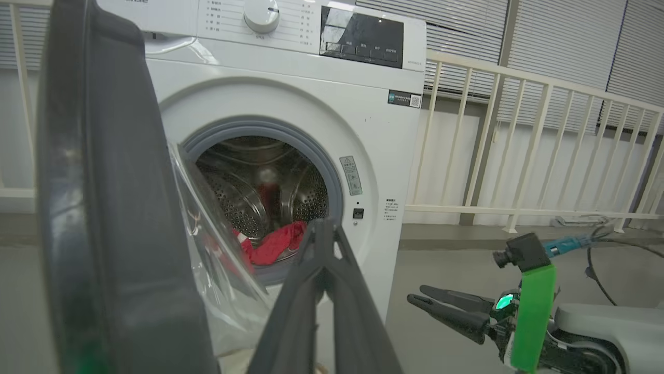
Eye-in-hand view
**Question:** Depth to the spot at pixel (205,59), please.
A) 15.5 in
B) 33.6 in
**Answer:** A

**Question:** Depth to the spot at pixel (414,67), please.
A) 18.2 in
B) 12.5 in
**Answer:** A

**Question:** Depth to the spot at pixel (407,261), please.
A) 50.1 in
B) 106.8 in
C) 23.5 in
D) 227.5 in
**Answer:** A

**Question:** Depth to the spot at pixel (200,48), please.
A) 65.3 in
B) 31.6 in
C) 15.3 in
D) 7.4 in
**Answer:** C

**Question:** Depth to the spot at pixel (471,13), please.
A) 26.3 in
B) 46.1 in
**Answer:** B

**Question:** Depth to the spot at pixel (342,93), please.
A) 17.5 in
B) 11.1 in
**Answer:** A

